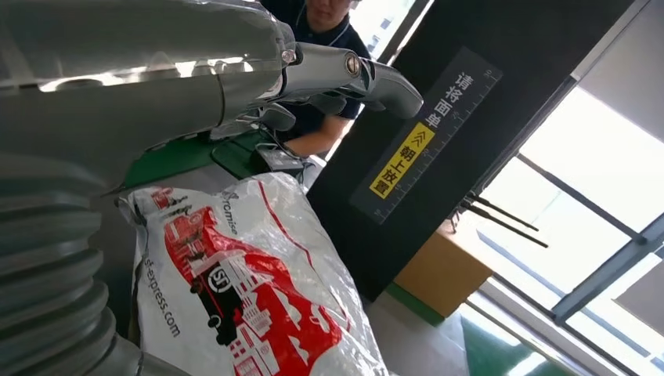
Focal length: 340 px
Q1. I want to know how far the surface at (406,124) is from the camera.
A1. 38.2 centimeters.

